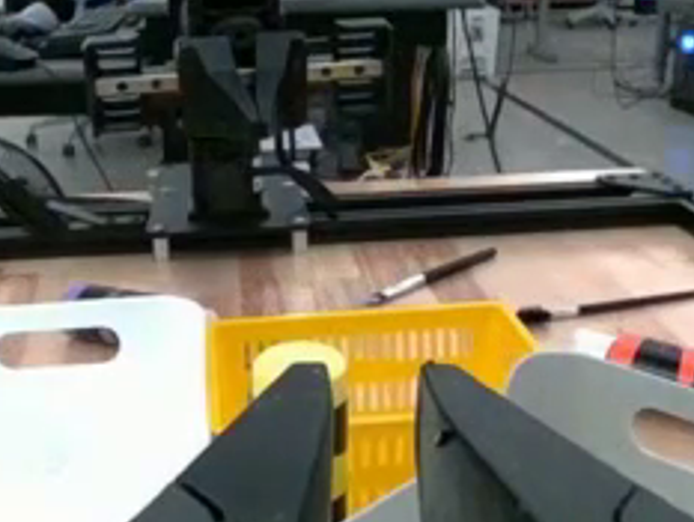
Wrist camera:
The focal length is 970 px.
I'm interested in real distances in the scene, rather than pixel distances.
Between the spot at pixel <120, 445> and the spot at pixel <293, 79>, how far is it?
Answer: 238 mm
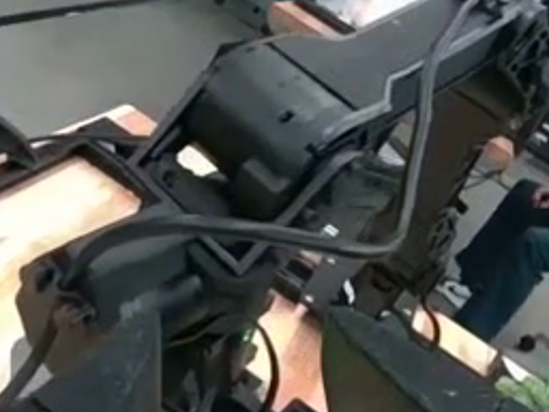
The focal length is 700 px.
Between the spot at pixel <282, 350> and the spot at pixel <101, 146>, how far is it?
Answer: 321 mm
